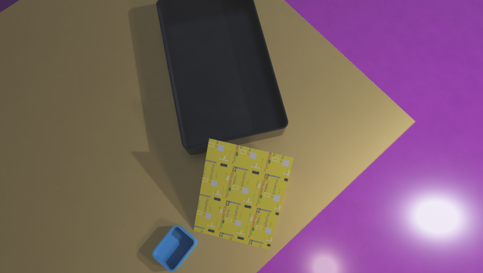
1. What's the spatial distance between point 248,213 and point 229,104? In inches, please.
8.8
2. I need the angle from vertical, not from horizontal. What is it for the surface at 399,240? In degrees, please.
90
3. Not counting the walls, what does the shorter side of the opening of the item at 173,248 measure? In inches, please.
1.8
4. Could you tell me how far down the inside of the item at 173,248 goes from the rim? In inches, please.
0.7
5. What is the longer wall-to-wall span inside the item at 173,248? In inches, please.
2.4
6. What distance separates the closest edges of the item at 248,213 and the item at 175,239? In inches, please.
0.3
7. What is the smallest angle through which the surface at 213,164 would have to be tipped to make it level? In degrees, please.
34
